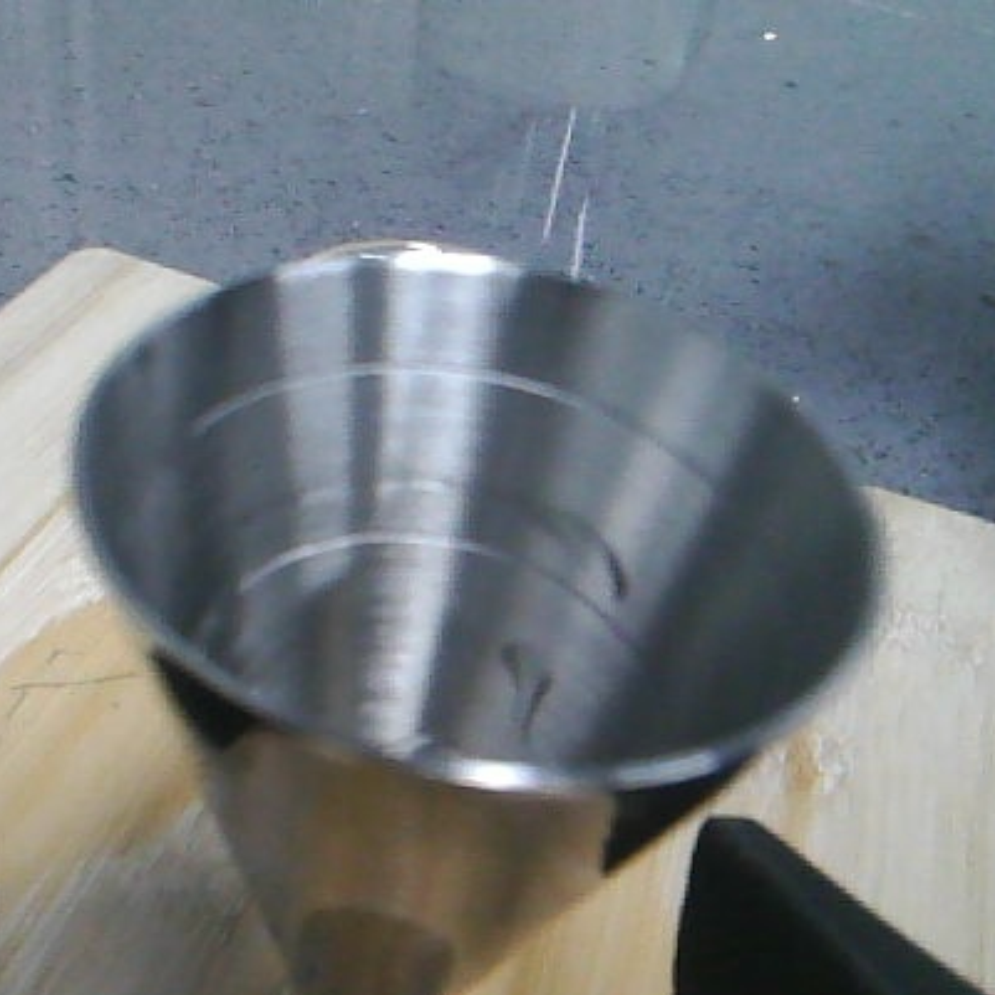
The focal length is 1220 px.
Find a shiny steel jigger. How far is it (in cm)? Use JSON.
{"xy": [482, 559], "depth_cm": 11.5}
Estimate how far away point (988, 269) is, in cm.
39.1
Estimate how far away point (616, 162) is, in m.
0.42
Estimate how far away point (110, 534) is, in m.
0.09
